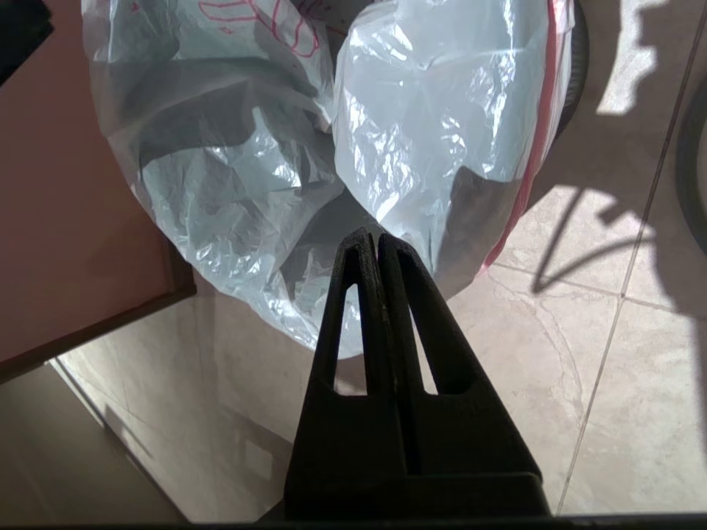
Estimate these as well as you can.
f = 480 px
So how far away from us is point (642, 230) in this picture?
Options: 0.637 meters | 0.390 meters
0.390 meters
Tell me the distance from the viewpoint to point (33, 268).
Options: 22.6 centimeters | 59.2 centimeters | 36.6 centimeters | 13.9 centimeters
59.2 centimeters
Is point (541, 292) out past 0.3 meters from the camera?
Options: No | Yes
Yes
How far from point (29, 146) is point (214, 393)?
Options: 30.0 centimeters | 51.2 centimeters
51.2 centimeters
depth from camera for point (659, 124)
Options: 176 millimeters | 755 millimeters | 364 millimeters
364 millimeters
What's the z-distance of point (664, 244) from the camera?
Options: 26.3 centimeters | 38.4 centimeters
38.4 centimeters
